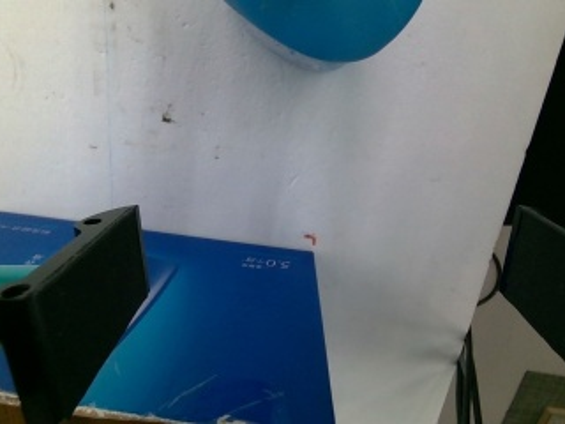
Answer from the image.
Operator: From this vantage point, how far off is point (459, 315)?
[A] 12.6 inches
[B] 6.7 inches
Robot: A
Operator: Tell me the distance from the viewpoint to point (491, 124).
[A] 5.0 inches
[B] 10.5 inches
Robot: B
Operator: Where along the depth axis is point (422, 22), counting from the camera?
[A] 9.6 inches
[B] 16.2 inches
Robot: A
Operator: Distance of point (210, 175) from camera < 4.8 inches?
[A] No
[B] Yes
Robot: A
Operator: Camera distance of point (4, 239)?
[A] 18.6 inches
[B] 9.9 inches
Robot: B
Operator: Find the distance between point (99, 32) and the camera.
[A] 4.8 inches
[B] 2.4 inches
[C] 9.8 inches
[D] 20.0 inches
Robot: C
